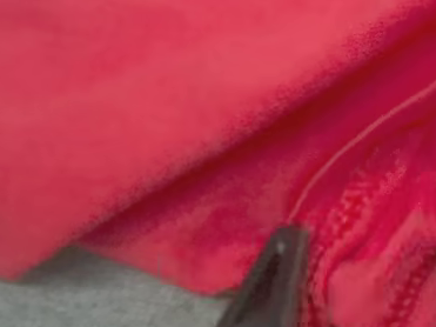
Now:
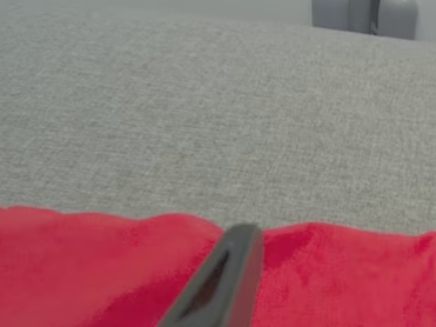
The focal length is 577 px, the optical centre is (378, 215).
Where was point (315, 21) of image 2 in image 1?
out of view
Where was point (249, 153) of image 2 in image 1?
out of view
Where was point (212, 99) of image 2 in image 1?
out of view
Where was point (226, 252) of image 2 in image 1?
on the gripper
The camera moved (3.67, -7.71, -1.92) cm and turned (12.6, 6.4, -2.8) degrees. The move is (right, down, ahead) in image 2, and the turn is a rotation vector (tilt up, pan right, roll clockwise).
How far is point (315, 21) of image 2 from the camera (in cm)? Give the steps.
In image 1: out of view, so can't triangulate
Depth ≈ 60.4 cm
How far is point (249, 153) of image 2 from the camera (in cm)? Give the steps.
In image 1: out of view, so can't triangulate
Depth ≈ 22.8 cm
